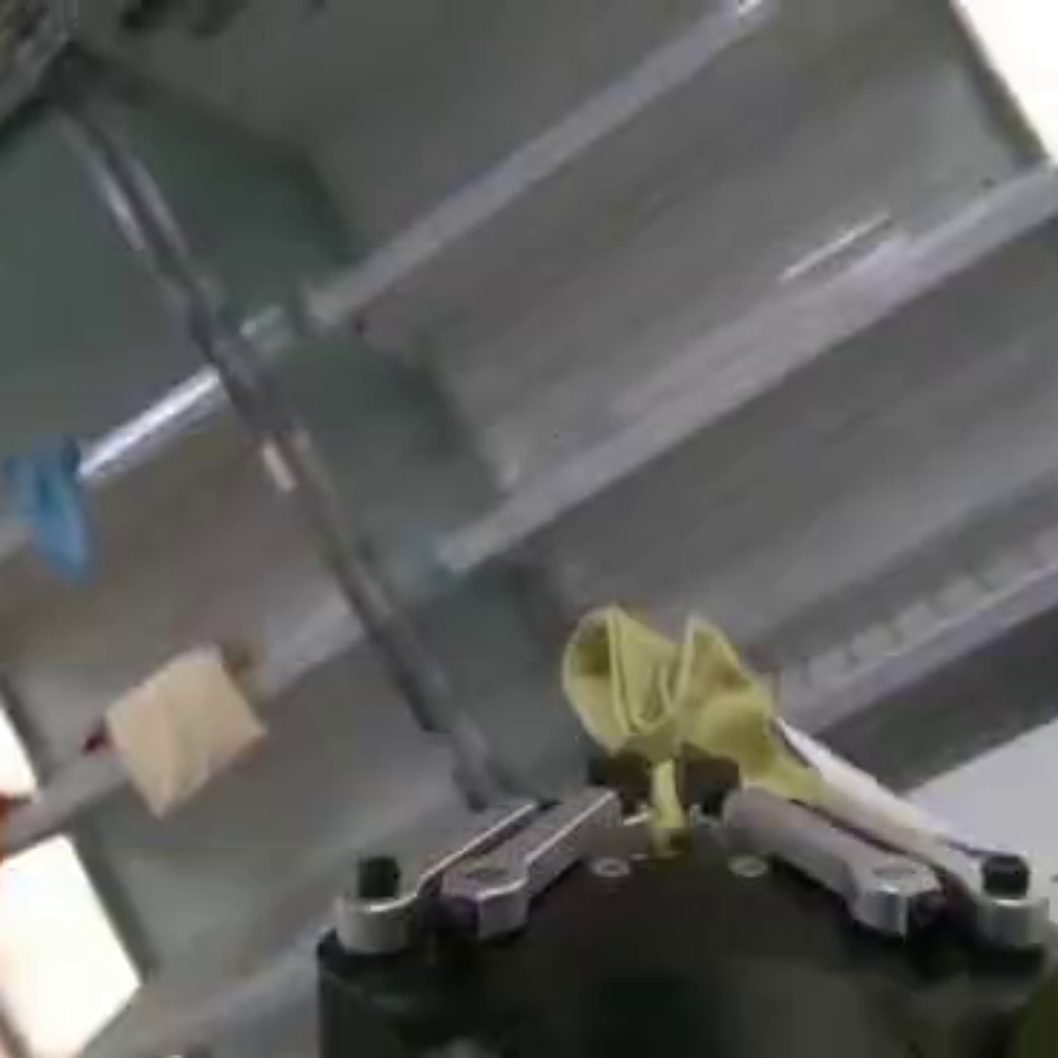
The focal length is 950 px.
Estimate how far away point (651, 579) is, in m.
1.425
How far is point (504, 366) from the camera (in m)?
1.452
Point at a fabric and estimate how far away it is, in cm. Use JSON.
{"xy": [182, 723], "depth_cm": 120.4}
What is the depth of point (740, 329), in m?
1.366
